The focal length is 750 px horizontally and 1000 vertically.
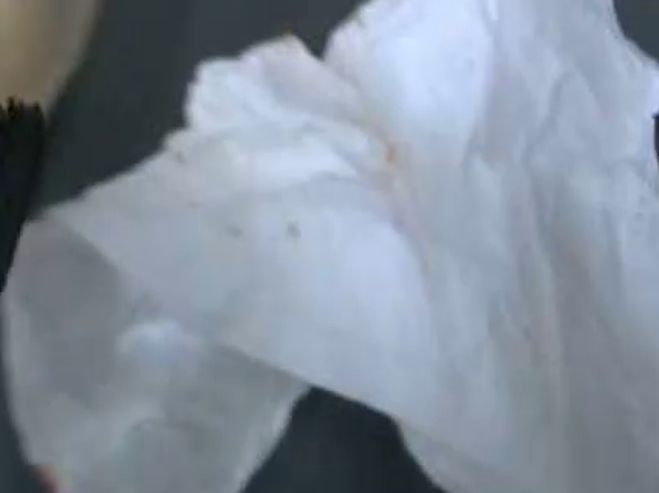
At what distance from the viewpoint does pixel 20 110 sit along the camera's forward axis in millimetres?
112

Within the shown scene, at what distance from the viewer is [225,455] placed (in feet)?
0.381

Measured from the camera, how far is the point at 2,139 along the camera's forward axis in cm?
10.6

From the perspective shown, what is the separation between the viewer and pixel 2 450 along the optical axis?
114 mm

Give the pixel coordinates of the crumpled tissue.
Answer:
(416, 254)

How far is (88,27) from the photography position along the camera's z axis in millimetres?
137

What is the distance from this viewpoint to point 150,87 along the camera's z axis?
14.6 centimetres

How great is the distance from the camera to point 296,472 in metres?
0.121
